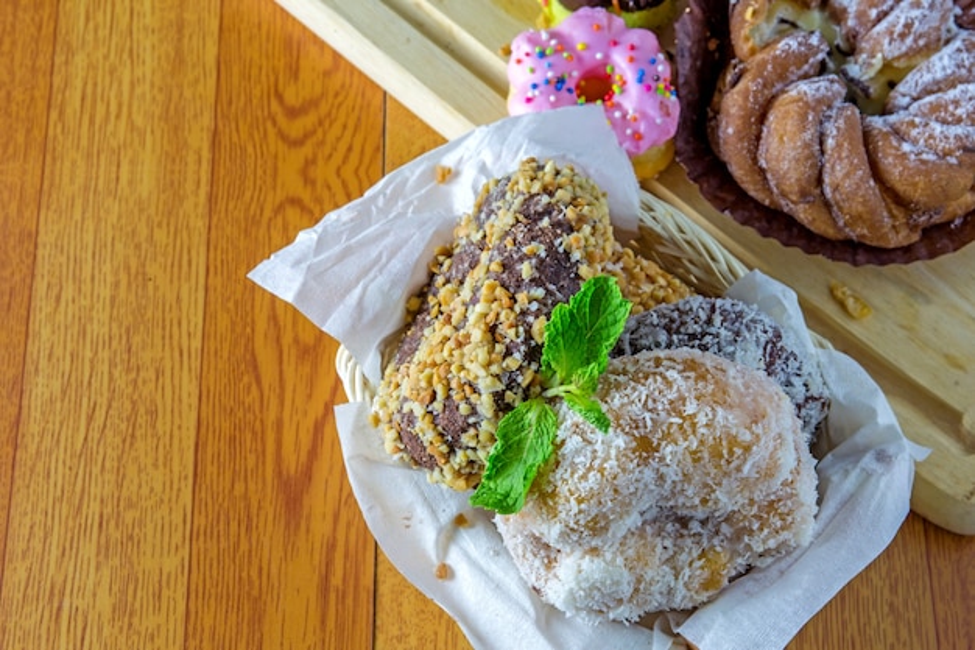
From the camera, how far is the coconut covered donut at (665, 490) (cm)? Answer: That's 41.5 centimeters.
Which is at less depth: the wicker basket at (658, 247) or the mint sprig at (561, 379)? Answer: The nearer one is the mint sprig.
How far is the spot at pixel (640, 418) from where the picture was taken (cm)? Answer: About 41.0 centimeters.
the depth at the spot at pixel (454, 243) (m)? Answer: Close to 0.485 meters.
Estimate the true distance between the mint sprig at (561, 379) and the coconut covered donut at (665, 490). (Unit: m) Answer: Around 0.041 meters, point to point.
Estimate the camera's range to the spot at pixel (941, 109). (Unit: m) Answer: 0.480 meters, roughly.
